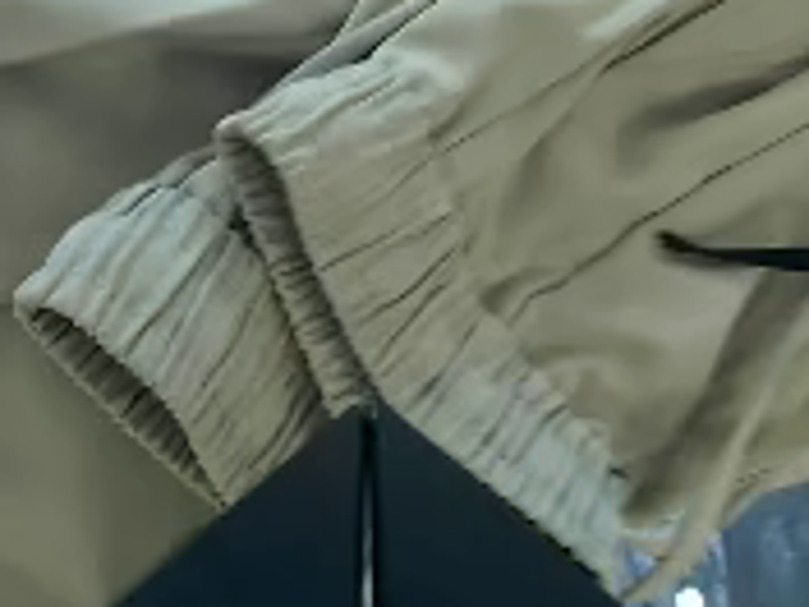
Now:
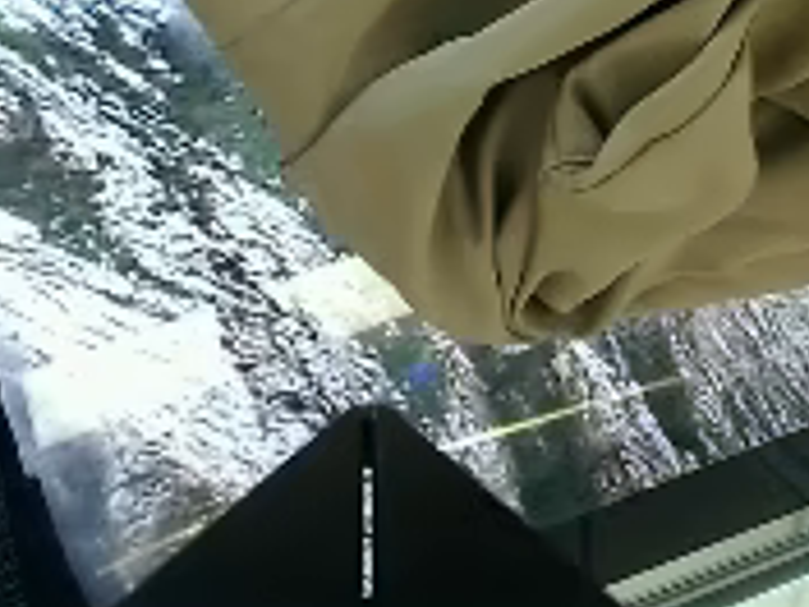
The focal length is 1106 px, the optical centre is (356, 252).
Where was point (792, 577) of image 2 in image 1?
out of view
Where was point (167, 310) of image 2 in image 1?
out of view
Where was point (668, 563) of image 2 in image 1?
out of view
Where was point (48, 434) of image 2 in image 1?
out of view
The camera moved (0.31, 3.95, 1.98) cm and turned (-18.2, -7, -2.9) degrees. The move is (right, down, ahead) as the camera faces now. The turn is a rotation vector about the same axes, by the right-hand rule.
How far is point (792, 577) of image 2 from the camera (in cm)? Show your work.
Same point in image 1: out of view, so can't triangulate
Depth by eye ≈ 39.6 cm
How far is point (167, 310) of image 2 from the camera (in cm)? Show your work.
Same point in image 1: out of view, so can't triangulate
Depth by eye ≈ 33.1 cm
